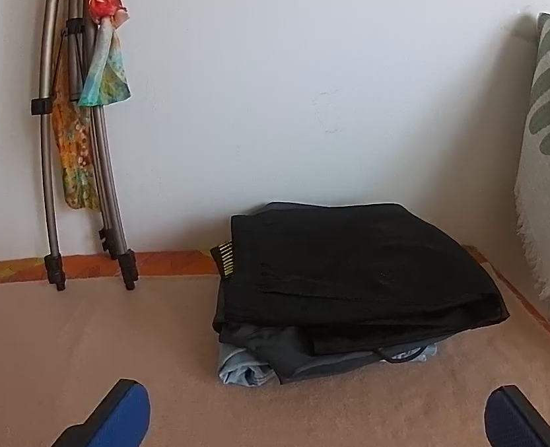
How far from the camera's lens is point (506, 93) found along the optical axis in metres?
0.542

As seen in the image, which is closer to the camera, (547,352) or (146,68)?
(547,352)

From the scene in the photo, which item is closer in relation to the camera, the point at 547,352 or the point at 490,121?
the point at 547,352

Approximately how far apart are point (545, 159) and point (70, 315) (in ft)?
2.131

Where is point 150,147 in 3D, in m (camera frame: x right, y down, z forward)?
(-0.174, -0.107, 0.543)

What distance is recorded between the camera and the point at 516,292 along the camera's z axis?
48.8 centimetres

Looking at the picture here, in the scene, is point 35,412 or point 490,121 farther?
point 490,121

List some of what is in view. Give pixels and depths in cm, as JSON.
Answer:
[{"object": "pants", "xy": [349, 262], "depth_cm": 40.1}, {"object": "tripod", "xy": [102, 164], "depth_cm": 47.7}]

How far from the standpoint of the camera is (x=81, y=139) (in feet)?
1.628

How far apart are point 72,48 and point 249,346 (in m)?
0.391

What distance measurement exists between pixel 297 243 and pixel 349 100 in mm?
224

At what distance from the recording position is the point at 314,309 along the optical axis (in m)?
0.338

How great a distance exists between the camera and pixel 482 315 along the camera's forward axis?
33.2cm

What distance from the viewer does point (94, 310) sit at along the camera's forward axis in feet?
1.489

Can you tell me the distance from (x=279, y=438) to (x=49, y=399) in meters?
0.223

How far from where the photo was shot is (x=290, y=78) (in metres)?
0.522

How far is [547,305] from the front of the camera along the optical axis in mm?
442

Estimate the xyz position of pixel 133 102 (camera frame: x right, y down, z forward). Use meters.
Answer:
(-0.193, -0.166, 0.515)
